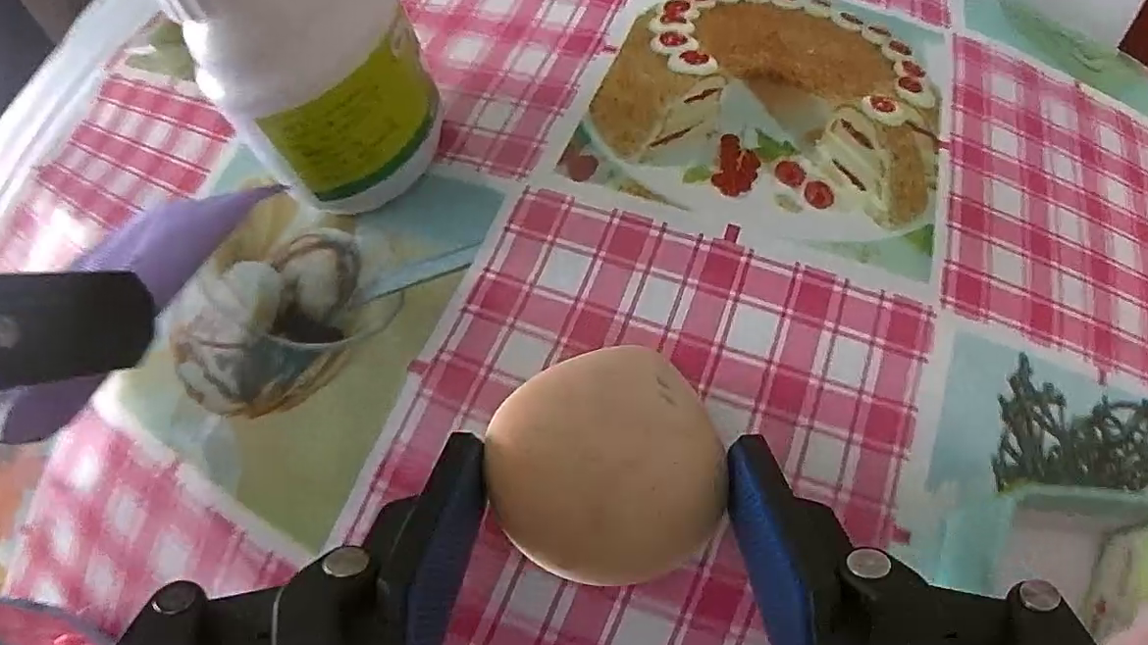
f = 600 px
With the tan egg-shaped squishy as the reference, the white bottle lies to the left in the picture.
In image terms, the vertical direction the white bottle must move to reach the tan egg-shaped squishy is down.
